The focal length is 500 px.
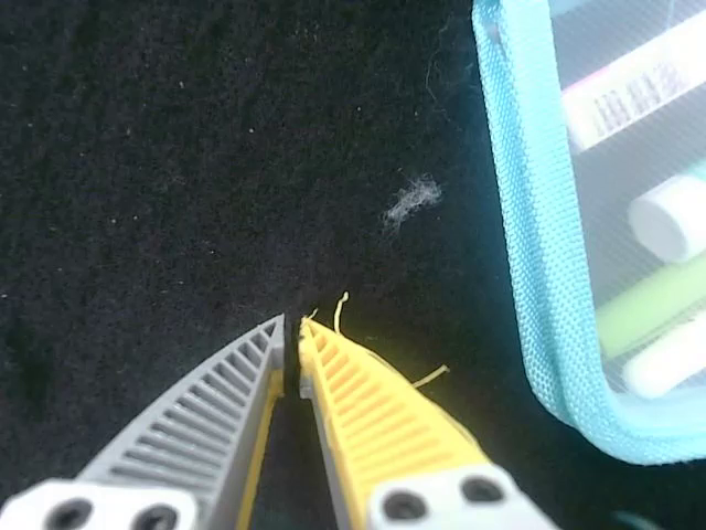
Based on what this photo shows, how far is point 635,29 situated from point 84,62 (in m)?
0.157

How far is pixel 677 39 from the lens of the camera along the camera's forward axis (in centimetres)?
14.3

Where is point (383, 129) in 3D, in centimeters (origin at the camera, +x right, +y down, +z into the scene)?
(1.2, -3.6, 14.0)

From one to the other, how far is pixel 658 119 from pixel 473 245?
64 mm

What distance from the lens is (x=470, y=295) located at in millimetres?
137

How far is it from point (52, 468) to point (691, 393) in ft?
0.565

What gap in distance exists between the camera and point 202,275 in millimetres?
136

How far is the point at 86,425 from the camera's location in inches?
5.21

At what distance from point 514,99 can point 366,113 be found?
3.9 centimetres

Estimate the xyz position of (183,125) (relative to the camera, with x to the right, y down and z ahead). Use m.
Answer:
(-0.043, -0.037, 0.140)

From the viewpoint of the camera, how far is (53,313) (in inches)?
5.32

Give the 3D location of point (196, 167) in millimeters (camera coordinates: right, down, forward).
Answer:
(-40, -25, 139)

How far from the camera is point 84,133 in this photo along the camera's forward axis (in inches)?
5.51

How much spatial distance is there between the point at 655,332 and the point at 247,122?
0.415 ft

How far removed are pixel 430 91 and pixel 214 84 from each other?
6.1 cm

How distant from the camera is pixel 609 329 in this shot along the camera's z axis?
138 millimetres

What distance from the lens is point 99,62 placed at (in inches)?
5.58

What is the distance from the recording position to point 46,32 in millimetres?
143
